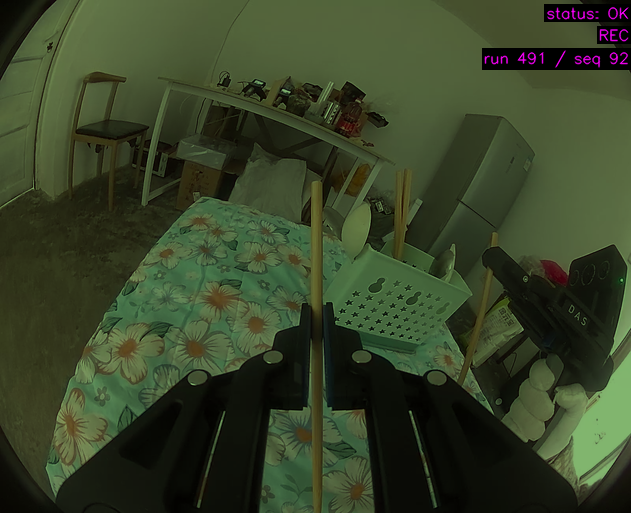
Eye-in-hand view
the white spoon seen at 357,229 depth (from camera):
0.245 metres
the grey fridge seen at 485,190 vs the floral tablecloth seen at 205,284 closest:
the floral tablecloth
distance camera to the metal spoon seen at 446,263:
0.283 metres
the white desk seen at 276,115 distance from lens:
0.901 metres
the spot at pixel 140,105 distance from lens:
1.144 metres
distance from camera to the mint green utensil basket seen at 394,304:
0.287 metres
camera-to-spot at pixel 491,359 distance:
1.367 metres
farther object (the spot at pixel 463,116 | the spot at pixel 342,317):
the spot at pixel 463,116
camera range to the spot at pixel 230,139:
1.747 metres
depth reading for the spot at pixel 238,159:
1.408 metres
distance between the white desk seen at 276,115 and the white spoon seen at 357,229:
0.884 metres
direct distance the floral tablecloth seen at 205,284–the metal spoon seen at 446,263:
0.302 metres
